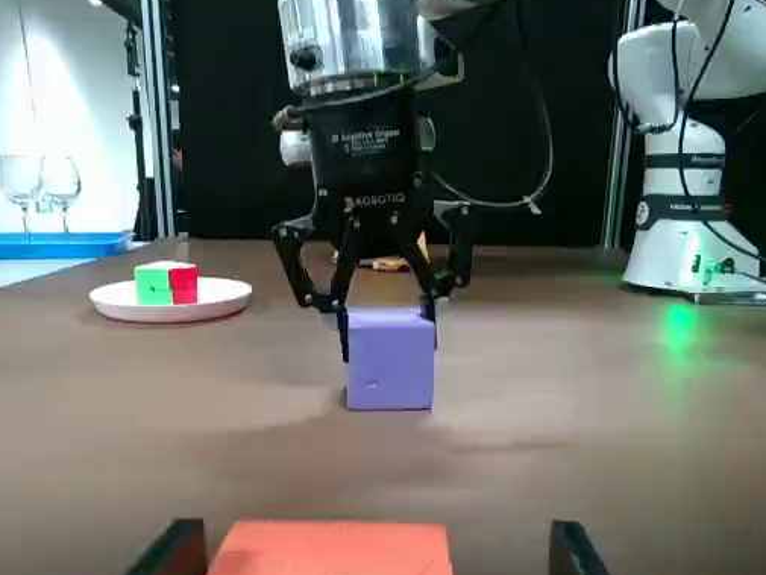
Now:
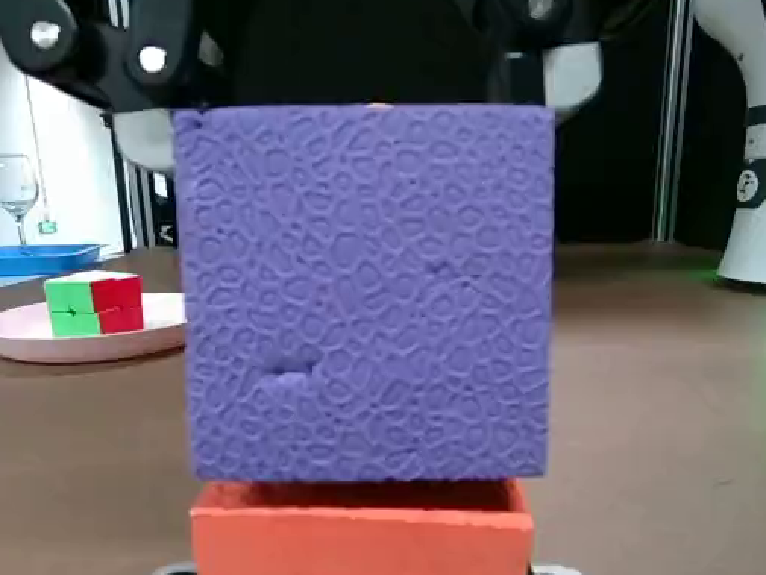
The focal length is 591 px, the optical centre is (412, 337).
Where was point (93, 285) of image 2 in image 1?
[170, 272]
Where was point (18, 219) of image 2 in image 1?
[64, 210]
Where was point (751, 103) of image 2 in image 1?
[647, 152]
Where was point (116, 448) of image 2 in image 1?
[208, 365]
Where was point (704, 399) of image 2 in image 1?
[552, 354]
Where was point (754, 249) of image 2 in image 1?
[646, 261]
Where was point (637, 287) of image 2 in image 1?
[560, 286]
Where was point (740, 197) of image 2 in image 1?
[638, 221]
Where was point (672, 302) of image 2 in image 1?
[577, 298]
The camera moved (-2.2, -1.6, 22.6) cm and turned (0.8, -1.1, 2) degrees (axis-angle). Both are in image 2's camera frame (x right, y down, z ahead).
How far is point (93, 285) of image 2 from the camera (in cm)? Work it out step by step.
Match in image 1: (170, 272)
Lens distortion: small
Corrected for the turn = (170, 272) rotated by (-0.8, 1.1, -2) degrees = (182, 289)
Parallax in x = 182 - 93 = 89 px
Pixels from centre = 182 - 412 = -230 px
Depth = (focal length × move right - pixels from centre × move ahead) / parallax = (591 × (-2.2) - (-230) × 22.6) / 89 = (-1300.2 - (-5198)) / 89 = 3897.8 / 89 = 43.8 cm
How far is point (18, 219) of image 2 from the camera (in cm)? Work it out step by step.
Match in image 1: (64, 210)
Lens distortion: small
Corrected for the turn = (64, 210) rotated by (-0.8, 1.1, -2) degrees = (76, 232)
Parallax in x = 76 - 18 = 58 px
Pixels from centre = 76 - 412 = -336 px
Depth = (focal length × move right - pixels from centre × move ahead) / parallax = (591 × (-2.2) - (-336) × 22.6) / 58 = (-1300.2 - (-7593.6)) / 58 = 6293.4 / 58 = 108.5 cm
